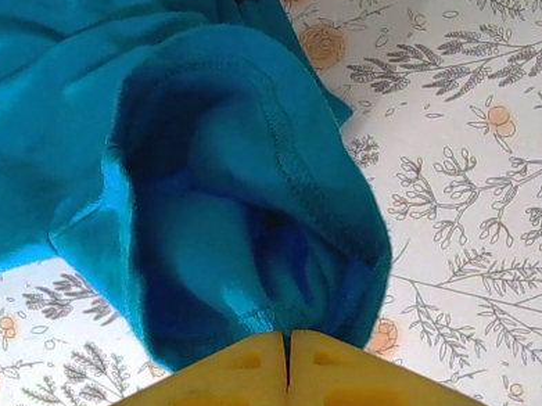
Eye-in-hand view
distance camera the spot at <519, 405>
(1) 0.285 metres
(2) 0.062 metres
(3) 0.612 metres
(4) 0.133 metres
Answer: (1) 0.285 metres
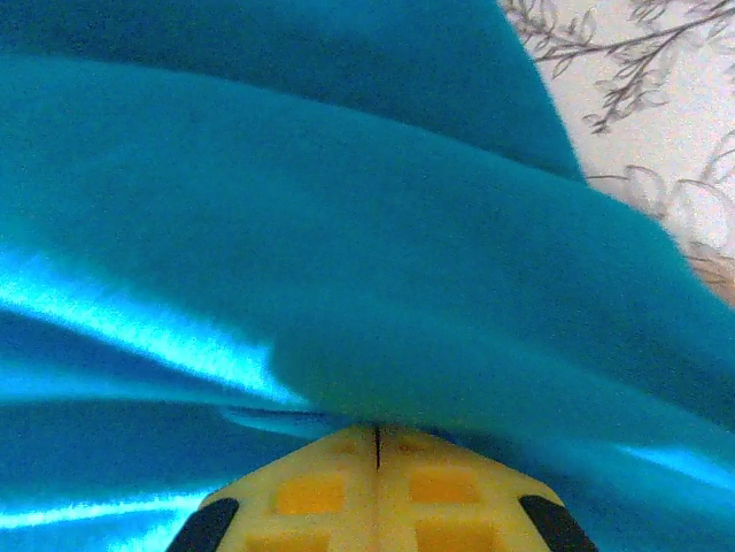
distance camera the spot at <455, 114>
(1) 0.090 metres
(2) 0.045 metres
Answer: (1) 0.090 metres
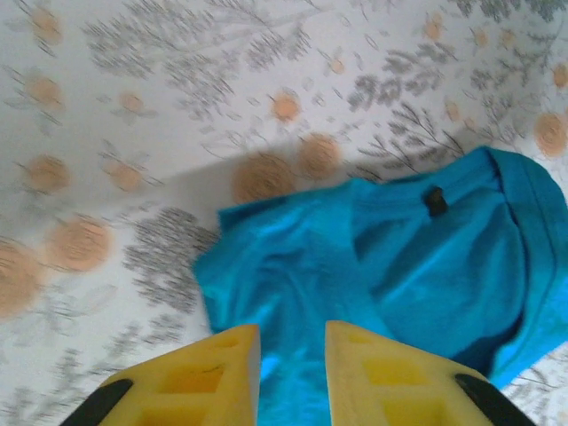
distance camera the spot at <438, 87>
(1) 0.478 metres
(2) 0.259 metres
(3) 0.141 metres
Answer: (2) 0.259 metres
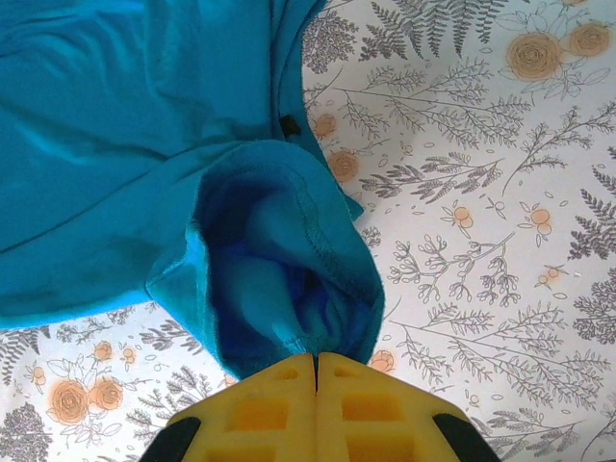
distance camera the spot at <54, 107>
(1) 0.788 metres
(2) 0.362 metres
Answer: (2) 0.362 metres
